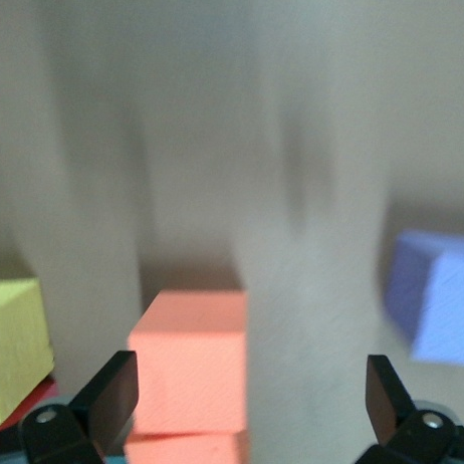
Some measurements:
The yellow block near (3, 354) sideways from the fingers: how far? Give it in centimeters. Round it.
14cm left.
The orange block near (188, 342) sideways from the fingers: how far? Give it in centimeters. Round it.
3cm left.
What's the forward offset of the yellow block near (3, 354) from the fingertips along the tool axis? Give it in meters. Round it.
About 0.05m.
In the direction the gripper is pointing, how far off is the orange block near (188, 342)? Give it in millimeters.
About 25mm.
